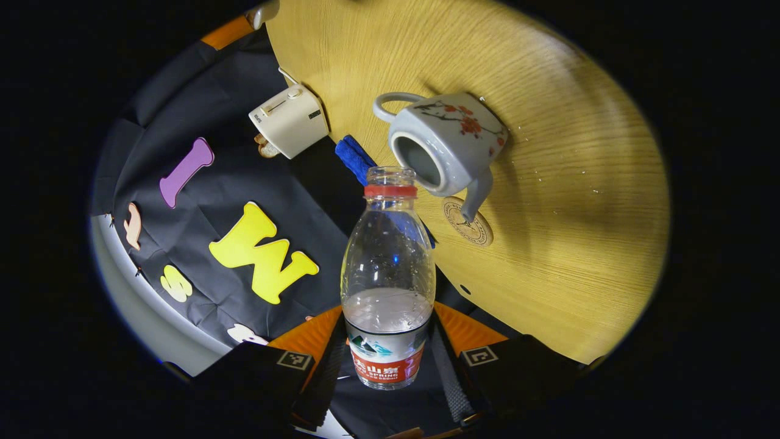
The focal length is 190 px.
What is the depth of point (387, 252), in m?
0.099
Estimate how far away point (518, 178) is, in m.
0.130
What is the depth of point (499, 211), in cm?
18.6
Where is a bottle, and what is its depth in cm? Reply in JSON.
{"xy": [388, 280], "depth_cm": 9.9}
